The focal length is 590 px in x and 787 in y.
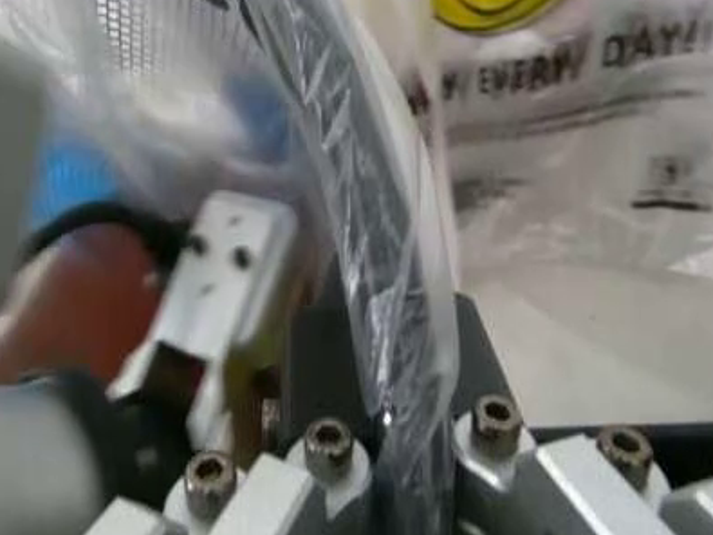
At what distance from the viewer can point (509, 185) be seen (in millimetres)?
427

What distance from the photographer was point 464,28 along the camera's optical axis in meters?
0.402

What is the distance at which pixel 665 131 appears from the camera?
1.170 feet

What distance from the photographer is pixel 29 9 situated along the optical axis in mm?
148

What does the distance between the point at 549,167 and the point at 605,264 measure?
0.066 metres

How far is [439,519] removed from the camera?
90mm

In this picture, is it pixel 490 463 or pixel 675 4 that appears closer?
pixel 490 463

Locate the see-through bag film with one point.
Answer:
(271, 6)

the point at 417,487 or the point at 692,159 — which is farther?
the point at 692,159

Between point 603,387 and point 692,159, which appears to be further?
point 603,387

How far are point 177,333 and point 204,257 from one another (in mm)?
21

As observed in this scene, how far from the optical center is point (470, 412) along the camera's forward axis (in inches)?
3.80

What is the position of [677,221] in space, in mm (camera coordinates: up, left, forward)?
(21, -192, 370)

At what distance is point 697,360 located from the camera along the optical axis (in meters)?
0.463

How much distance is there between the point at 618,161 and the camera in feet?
1.247

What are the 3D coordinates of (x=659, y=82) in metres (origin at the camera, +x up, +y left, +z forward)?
(0.078, -0.171, 0.349)

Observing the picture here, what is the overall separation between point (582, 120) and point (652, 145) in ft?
0.136

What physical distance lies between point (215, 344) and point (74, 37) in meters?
0.077
